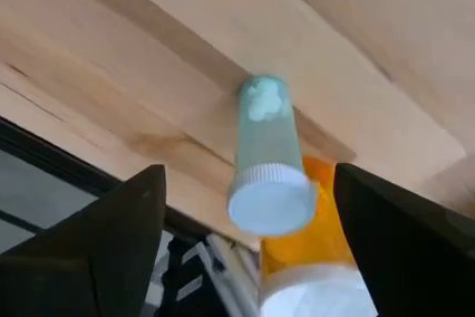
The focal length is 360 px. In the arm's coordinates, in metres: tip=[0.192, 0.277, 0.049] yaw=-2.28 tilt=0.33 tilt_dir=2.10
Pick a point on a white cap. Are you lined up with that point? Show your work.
White cap: pixel (271, 194)
Going straight down, the gripper lands at: (255, 173)
Offset right in the image ≈ 0.005 m
Offset up in the image ≈ -0.002 m
Image right, in the arm's axes = (cos(yaw), sin(yaw)) = (cos(-2.28), sin(-2.28)) = (-0.651, -0.759)
Image up, in the arm's axes = (-sin(yaw), cos(yaw)) = (0.759, -0.651)
Move = offset right × image right + offset up × image up = 0.005 × (-0.651, -0.759) + (-0.002) × (0.759, -0.651) = (-0.005, -0.002) m
Goal = tip + move = (0.192, 0.277) + (-0.005, -0.002) = (0.187, 0.275) m
Distance to move = √((-0.005)² + (-0.002)²) = 0.005 m
Lined up (within 0.02 m)? 0.005 < 0.02, so yes
